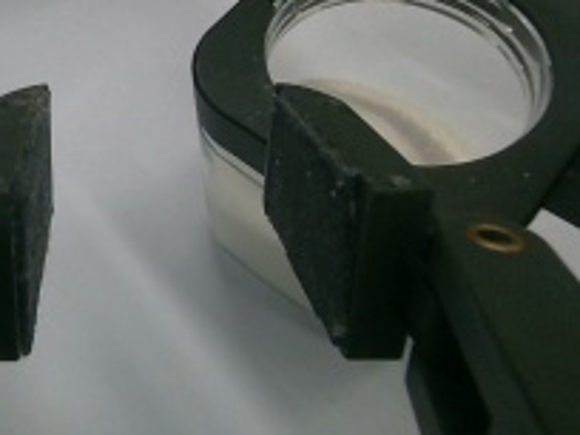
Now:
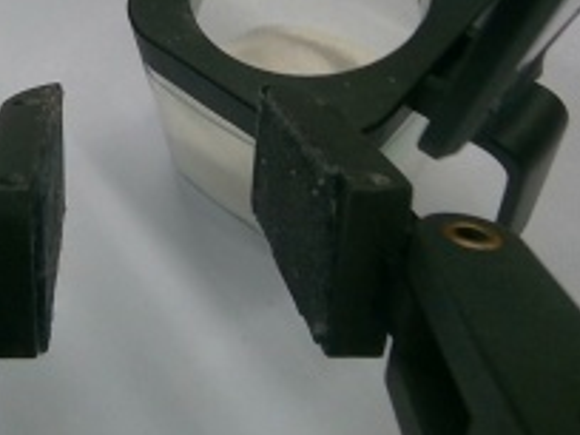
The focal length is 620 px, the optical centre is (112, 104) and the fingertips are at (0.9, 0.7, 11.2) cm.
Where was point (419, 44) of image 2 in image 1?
[546, 130]
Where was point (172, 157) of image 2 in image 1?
[211, 229]
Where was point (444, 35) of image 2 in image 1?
[576, 121]
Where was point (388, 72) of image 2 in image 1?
[518, 164]
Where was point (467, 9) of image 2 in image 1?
out of view
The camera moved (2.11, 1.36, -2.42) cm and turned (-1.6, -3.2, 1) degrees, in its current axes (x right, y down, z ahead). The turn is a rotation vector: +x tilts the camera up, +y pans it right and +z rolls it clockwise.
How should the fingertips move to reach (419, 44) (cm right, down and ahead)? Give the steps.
Same point in image 1: (546, 130)
Lens distortion: small
Corrected for the turn = (546, 130) rotated by (1.6, 3.2, -1) degrees = (600, 105)
Shift in x = 600 - 419 = 181 px
Pixels from centre = 600 - 112 = 488 px
Depth = (focal length · move right - pixels from centre · move ahead) / shift = (620 · 2.11 - 488 · (-2.42)) / 181 = (1308.2 - (-1180.96)) / 181 = 2489.16 / 181 = 13.8 cm
Right of the camera = (x - centre x) · depth / focal length = (419 - 112) · 13.8 / 620 = 6.8 cm
Down from the camera = (y - centre y) · depth / focal length = (44 - 104) · 13.8 / 620 = -1.3 cm
From the fingertips = (right, down, depth) - fingertips = (6.8, -1.3, 13.8) - (0.9, 0.7, 11.2) = (5.9, -2.0, 2.6) cm
Is that point where the fingertips would close? no
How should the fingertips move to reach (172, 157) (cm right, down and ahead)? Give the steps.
Same point in image 1: (211, 229)
Lens distortion: small
Corrected for the turn = (211, 229) rotated by (1.6, 3.2, -1) degrees = (248, 210)
Shift in x = 248 - 172 = 76 px
Pixels from centre = 248 - 112 = 136 px
Depth = (focal length · move right - pixels from centre · move ahead) / shift = (620 · 2.11 - 136 · (-2.42)) / 76 = (1308.2 - (-329.12)) / 76 = 1637.32 / 76 = 21.5 cm
Right of the camera = (x - centre x) · depth / focal length = (172 - 112) · 21.5 / 620 = 2.1 cm
Down from the camera = (y - centre y) · depth / focal length = (157 - 104) · 21.5 / 620 = 1.8 cm
From the fingertips = (right, down, depth) - fingertips = (2.1, 1.8, 21.5) - (0.9, 0.7, 11.2) = (1.2, 1.1, 10.3) cm
Is that point where the fingertips would close? no
